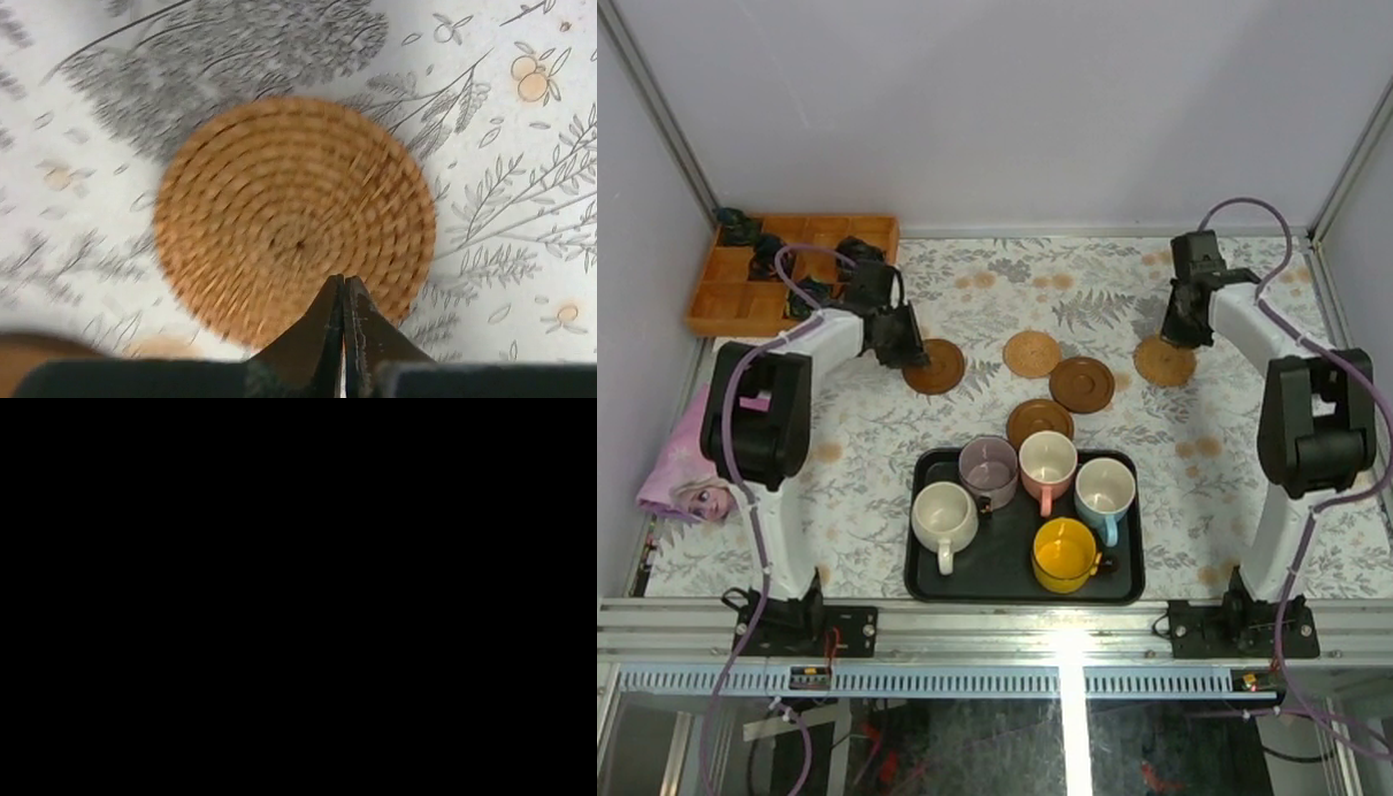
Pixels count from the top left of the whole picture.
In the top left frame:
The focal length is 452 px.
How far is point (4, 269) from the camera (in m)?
0.18
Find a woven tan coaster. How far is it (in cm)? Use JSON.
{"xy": [286, 203], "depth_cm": 16.5}
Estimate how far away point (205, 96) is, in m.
0.15
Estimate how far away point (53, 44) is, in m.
0.15
